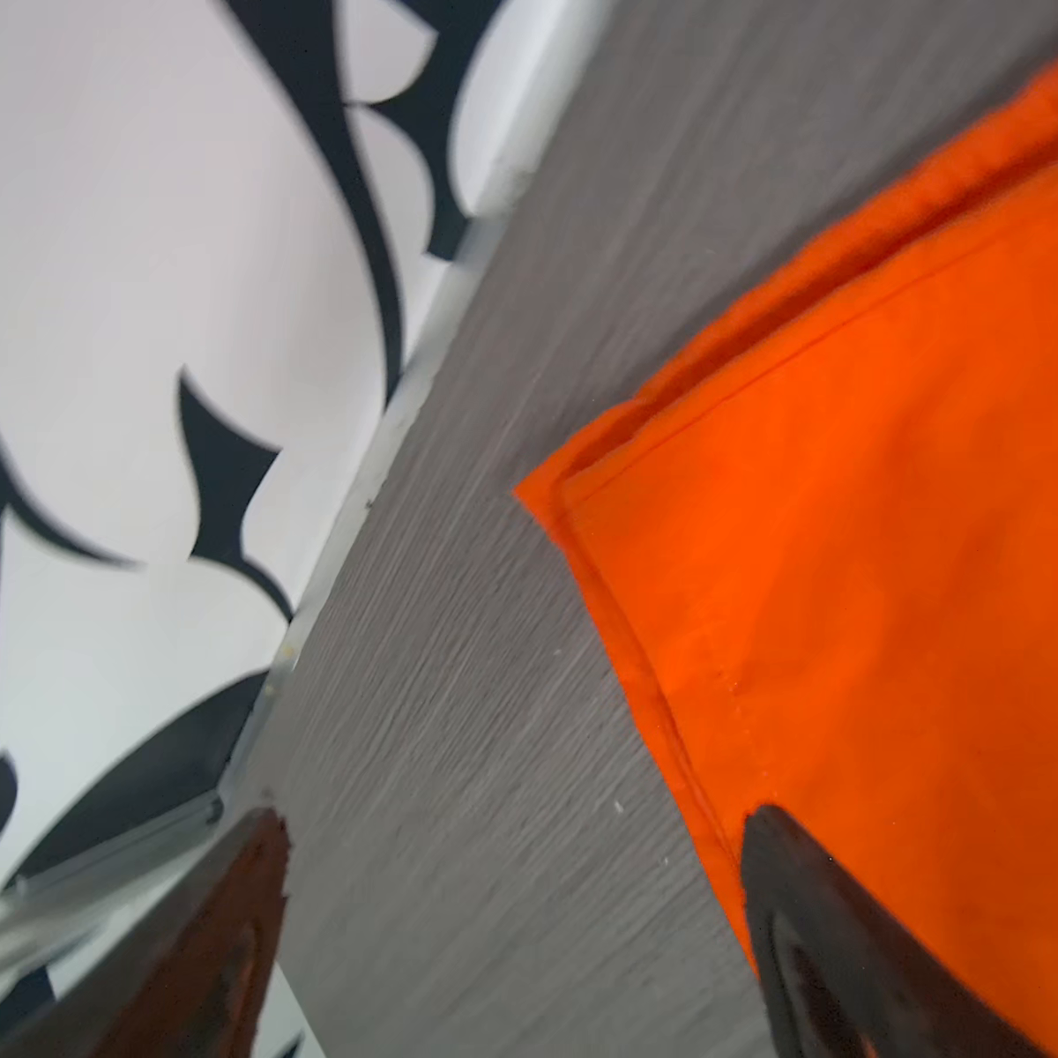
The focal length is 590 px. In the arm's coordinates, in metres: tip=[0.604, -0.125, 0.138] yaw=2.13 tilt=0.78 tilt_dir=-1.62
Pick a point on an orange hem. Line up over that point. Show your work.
Orange hem: pixel (651, 680)
Where the gripper would land: (729, 669)
Gap right in the picture ≈ -0.025 m
Gap up in the picture ≈ -0.008 m
Picture right, in the arm's axes = (cos(yaw), sin(yaw)) = (cos(2.13), sin(2.13)) = (-0.531, 0.848)
Picture up, in the arm's axes = (-sin(yaw), cos(yaw)) = (-0.848, -0.531)
Move = gap right · picture right + gap up · picture up = -0.025 · (-0.531, 0.848) + (-0.008) · (-0.848, -0.531) = (0.020, -0.017) m
Target = tip + move = (0.604, -0.125) + (0.020, -0.017) = (0.624, -0.142) m
Distance to move = √(0.020² + (-0.017)²) = 0.026 m
Already lined up (within 0.02 m)? 0.026 ≥ 0.02, so no
